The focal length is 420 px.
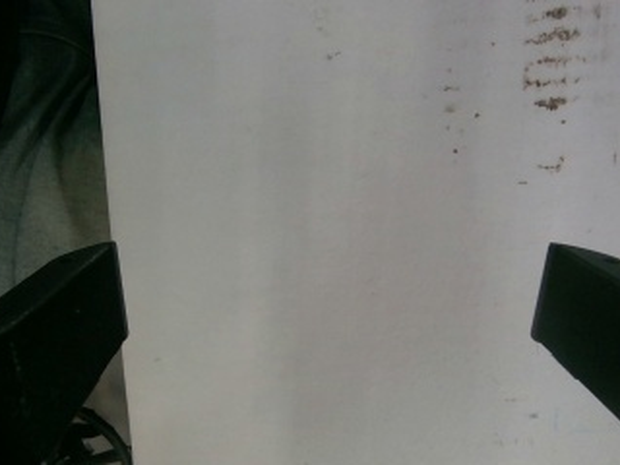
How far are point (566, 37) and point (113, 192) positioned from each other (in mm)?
252

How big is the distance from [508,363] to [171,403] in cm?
19.4

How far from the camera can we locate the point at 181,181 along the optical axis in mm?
221

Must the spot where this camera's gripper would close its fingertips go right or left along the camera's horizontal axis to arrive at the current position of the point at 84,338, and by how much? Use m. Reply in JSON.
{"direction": "left", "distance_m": 0.045}

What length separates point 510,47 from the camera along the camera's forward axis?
224 mm

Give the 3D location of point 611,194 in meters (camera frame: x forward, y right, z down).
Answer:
(0.238, 0.164, -0.021)

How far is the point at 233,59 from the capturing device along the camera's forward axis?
21.4cm

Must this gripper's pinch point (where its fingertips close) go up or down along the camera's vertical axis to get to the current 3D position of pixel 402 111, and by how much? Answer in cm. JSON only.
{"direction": "up", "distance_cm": 7.0}

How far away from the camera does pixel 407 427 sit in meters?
0.25

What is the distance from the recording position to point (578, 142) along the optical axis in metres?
0.23

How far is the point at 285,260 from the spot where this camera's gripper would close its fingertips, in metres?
0.12

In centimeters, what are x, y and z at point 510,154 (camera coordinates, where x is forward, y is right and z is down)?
(23.1, 10.7, -4.2)

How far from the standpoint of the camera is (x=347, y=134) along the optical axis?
0.22m

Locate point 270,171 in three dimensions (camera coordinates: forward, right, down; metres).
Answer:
(0.223, -0.021, -0.032)

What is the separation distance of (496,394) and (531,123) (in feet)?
0.50

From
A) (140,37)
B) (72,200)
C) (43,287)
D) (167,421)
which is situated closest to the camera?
(43,287)

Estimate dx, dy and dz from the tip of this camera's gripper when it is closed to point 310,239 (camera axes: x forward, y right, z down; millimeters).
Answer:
(117, -3, -3)

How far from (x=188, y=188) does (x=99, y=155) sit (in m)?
0.14

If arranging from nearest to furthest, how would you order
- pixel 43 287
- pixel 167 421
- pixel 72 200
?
1. pixel 43 287
2. pixel 167 421
3. pixel 72 200

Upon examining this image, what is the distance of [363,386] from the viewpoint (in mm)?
243

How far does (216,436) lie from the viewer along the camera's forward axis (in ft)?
0.79

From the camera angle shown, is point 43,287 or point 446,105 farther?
point 446,105

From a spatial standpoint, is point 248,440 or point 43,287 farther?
point 248,440

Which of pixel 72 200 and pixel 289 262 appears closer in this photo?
pixel 289 262

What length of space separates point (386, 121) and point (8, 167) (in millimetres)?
268

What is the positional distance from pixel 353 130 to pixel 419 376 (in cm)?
14.3

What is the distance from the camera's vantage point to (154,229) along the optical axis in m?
0.22
